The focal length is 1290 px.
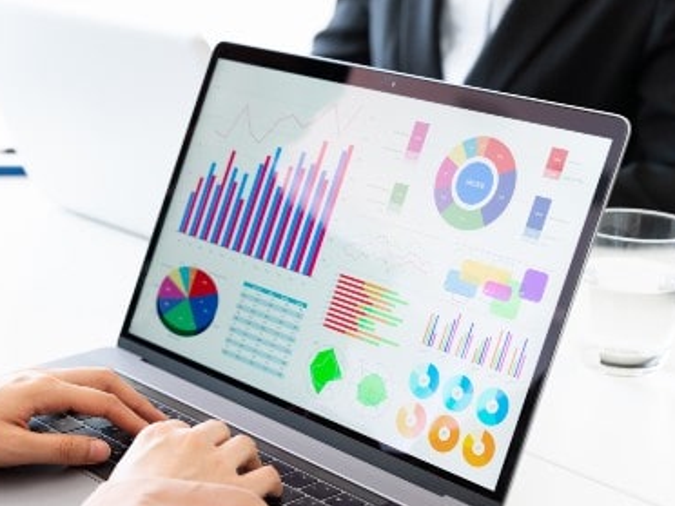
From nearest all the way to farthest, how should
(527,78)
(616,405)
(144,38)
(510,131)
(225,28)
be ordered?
(510,131) → (616,405) → (144,38) → (527,78) → (225,28)

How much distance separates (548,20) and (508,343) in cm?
109

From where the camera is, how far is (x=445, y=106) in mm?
1019

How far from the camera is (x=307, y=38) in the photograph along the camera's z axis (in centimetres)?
335

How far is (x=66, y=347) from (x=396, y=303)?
38 centimetres

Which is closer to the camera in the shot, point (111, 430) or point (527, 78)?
point (111, 430)

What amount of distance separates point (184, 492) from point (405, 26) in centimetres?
142

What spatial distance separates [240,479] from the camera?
2.80 ft

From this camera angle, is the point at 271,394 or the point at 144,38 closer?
the point at 271,394

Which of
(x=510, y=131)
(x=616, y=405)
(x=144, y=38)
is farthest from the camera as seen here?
(x=144, y=38)

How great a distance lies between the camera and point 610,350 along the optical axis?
123 cm

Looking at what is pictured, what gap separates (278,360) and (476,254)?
195 mm

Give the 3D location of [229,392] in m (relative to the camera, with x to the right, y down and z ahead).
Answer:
(-0.09, 0.12, 1.08)

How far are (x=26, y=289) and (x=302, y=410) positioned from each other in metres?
0.48

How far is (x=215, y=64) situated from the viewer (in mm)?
1190

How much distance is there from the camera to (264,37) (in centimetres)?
341

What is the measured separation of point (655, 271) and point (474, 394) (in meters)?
0.36

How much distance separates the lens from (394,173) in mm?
1034

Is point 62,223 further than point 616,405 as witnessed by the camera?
Yes

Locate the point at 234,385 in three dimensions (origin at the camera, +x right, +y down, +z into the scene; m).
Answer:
(-0.09, 0.11, 1.08)

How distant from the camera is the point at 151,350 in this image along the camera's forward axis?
3.80ft

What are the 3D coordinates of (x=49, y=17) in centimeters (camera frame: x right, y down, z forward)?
(-33, -27, 145)

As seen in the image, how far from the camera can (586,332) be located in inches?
49.1
